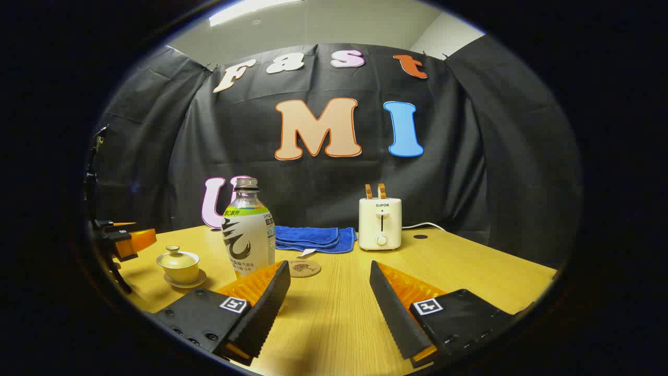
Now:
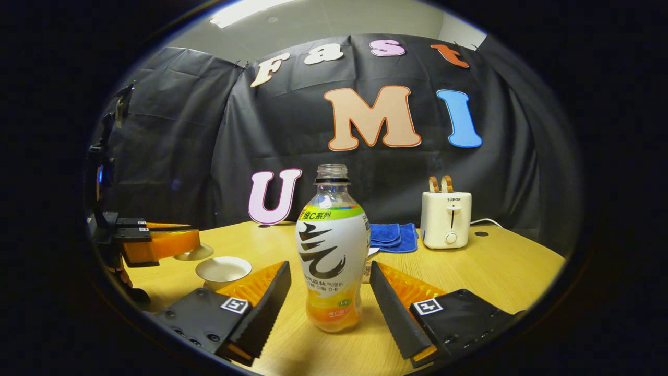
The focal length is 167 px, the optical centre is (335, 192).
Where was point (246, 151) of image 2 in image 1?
[201, 157]
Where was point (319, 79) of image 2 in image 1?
[275, 89]
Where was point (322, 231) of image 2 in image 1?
[233, 223]
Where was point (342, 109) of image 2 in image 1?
[290, 121]
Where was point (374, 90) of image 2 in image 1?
[323, 102]
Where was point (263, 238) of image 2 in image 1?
[214, 241]
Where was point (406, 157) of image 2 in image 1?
[347, 166]
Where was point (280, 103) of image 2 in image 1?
[236, 110]
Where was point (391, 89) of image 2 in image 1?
[339, 101]
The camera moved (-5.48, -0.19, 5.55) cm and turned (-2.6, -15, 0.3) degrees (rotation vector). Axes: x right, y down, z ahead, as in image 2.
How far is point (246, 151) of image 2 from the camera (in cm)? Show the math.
In image 1: (201, 157)
Lens distortion: too large to triangulate
Estimated depth ≈ 75.5 cm
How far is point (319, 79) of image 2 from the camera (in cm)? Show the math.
In image 1: (275, 89)
Lens distortion: too large to triangulate
Estimated depth ≈ 65.0 cm
